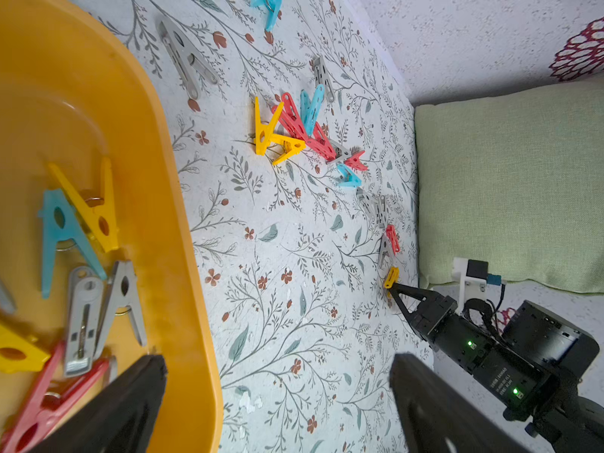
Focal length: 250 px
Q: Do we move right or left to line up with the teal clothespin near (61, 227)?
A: left
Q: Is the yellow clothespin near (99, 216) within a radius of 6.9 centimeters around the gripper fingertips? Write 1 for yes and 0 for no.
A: 0
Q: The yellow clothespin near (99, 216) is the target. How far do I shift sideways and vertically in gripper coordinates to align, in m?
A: 0.115 meters left; 0.021 meters up
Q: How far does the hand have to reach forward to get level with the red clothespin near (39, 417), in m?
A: around 0.013 meters
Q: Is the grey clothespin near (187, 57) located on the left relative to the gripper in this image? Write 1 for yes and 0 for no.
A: 1
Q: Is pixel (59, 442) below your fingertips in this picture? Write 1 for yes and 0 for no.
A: 1
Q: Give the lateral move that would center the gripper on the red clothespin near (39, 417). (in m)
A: 0.128 meters left
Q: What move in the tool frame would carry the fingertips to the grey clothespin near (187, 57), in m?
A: 0.083 meters left; 0.110 meters up; 0.195 meters forward
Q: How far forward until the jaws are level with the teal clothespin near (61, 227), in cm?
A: around 6.8 centimeters
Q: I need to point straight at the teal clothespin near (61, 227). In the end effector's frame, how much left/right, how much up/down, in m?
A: 0.128 meters left; 0.021 meters up
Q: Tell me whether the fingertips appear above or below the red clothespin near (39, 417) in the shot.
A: above
